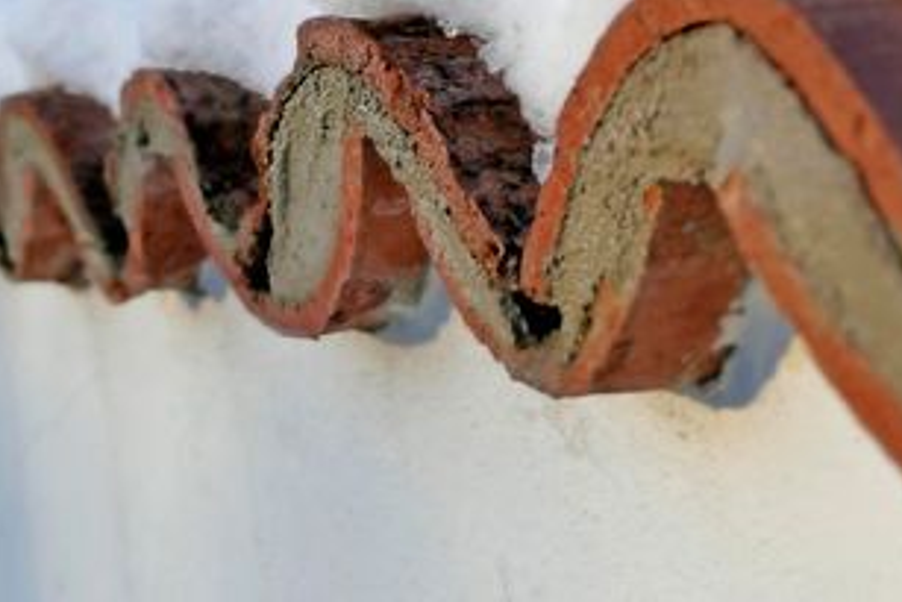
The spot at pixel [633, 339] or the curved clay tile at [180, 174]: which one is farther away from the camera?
The curved clay tile at [180, 174] is deeper.
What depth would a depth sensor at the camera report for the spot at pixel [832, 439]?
1.64 m, roughly.
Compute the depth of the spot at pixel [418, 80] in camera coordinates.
It's roughly 1.81 m from the lens.
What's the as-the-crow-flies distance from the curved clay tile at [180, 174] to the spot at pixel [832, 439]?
That's roughly 0.69 m.
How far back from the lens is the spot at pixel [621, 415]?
1.82 m from the camera.
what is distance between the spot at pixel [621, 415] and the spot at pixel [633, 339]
It's about 0.14 m.
